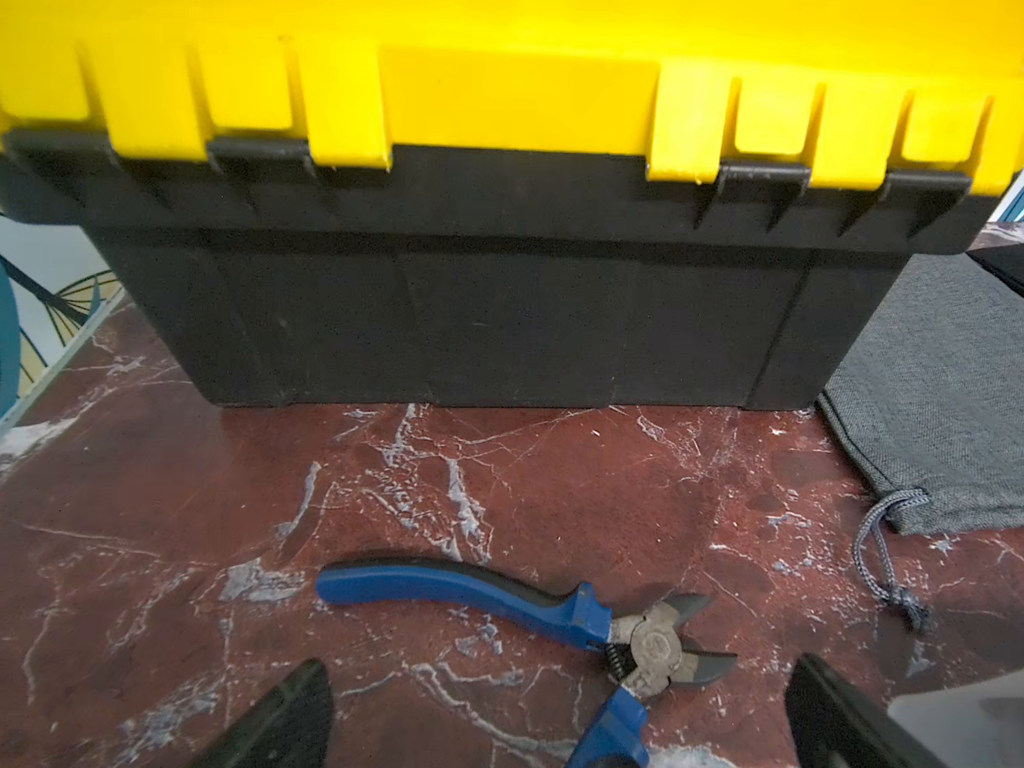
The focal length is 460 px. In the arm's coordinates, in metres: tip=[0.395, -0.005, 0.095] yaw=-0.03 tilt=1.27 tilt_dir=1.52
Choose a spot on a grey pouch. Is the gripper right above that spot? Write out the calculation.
Grey pouch: at (989, 426)
Spot straight below the gripper: (540, 767)
Error right in the picture ≈ 0.255 m
Error up in the picture ≈ 0.153 m
Picture right, in the arm's axes = (cos(yaw), sin(yaw)) = (cos(-0.03), sin(-0.03)) = (1.000, -0.030)
Picture up, in the arm's axes = (-sin(yaw), cos(yaw)) = (0.030, 1.000)
Move = error right * picture right + error up * picture up = 0.255 * (1.000, -0.030) + 0.153 * (0.030, 1.000) = (0.260, 0.145) m
New position = tip + move = (0.395, -0.005) + (0.260, 0.145) = (0.655, 0.140) m
Length of the move = sqrt(0.260^2 + 0.145^2) = 0.298 m
Lined up (within 0.02 m)? 0.298 >= 0.02, so no
